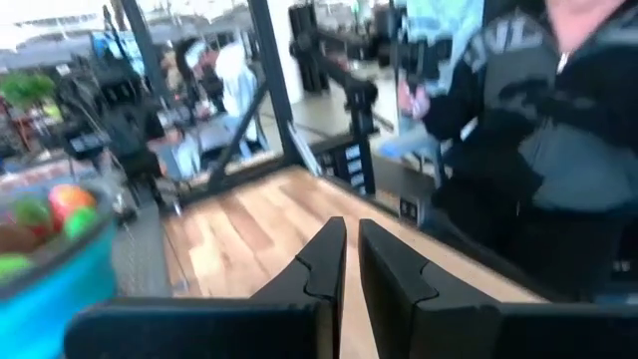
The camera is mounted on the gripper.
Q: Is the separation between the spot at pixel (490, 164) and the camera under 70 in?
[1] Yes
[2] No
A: [1]
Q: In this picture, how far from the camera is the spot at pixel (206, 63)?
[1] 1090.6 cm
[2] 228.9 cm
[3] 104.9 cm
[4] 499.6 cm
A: [2]
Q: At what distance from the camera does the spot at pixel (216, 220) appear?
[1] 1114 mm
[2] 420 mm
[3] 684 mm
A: [3]
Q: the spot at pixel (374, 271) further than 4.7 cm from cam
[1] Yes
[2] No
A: [1]
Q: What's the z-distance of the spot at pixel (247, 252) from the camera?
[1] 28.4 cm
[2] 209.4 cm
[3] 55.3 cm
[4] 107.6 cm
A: [3]
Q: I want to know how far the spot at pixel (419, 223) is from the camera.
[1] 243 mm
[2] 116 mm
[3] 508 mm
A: [3]
